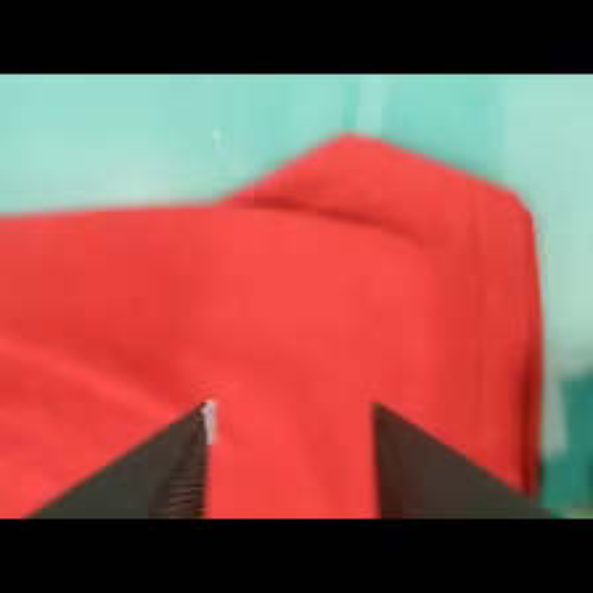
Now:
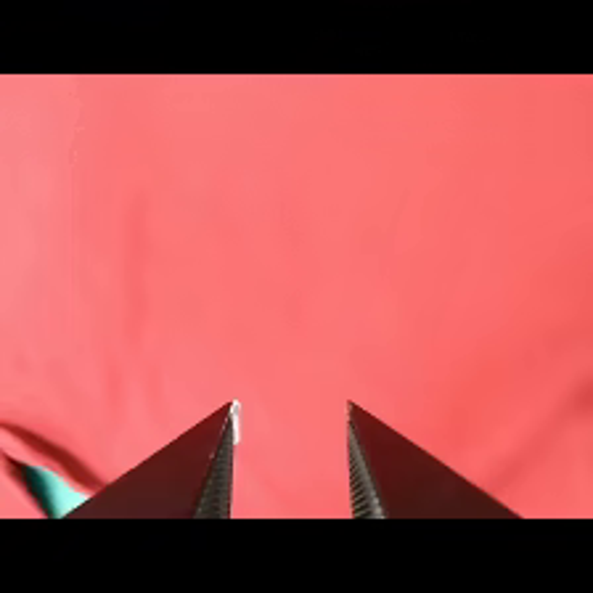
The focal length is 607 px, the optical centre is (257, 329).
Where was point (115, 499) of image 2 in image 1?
on the gripper
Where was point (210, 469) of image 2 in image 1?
on the gripper
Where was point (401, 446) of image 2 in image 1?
on the gripper
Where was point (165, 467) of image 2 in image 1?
on the gripper
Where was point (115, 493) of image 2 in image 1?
on the gripper
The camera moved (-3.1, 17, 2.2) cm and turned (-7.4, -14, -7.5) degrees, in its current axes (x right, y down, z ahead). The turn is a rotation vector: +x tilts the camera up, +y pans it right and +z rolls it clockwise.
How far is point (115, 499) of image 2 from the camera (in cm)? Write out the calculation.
Match in image 1: it moves with the camera, so can't triangulate
Depth by eye ≈ 10.8 cm
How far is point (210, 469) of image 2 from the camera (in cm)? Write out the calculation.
Match in image 1: it moves with the camera, so can't triangulate
Depth by eye ≈ 12.8 cm
